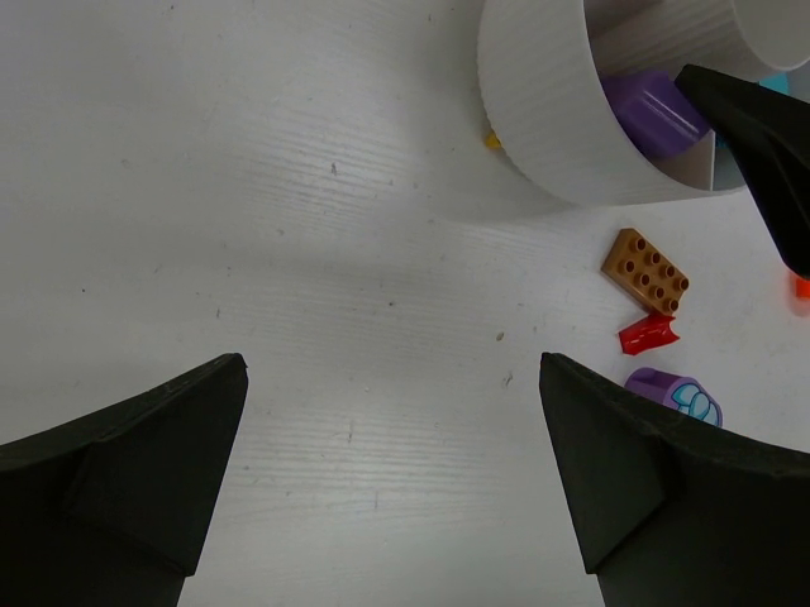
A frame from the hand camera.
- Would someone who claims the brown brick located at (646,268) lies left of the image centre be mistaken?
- yes
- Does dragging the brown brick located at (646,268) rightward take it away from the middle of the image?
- yes
